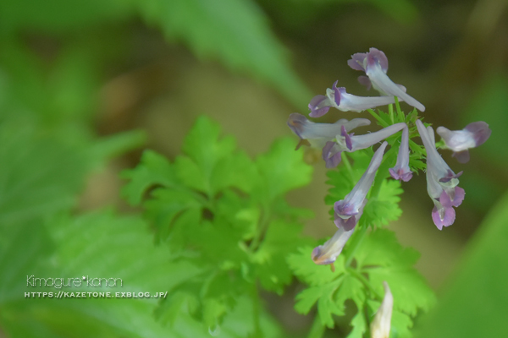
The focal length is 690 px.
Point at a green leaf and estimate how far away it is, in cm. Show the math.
Position in the image: (394, 271)
Opposite edges: (366, 237), (426, 310)
Size in pixels = sqrt((426 - 366)^2 + (310 - 237)^2) = 94 px
True size: about 2.3 cm
Depth = focal length * true size / size in pixels = 690 * 2.3 / 94 = 16.9 cm
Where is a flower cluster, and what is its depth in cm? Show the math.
Position in the image: (401, 168)
Opposite edges: (313, 97), (459, 204)
Size in pixels = sqrt((459 - 313)^2 + (204 - 97)^2) = 181 px
True size: about 3.8 cm
Depth = focal length * true size / size in pixels = 690 * 3.8 / 181 = 14.5 cm
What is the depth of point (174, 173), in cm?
19.3
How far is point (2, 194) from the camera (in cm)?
24.0
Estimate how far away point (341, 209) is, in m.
0.142
